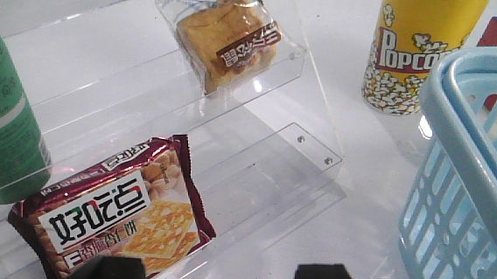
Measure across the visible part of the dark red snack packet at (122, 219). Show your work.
Actual size ≈ 13.5 cm
Edge pixels: (40, 259), (193, 186)
Apparent size = √((193 - 40)² + (259 - 186)²) = 170 px
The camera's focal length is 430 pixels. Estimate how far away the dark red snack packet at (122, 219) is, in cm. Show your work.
Depth = focal length × actual size / apparent size = 430 × 13.5 / 170 = 34.1 cm
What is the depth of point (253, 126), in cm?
55.4
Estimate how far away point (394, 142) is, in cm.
53.7
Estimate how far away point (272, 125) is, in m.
0.56
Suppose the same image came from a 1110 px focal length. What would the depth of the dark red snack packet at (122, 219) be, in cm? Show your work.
Depth = focal length × actual size / apparent size = 1110 × 13.5 / 170 = 88.1 cm
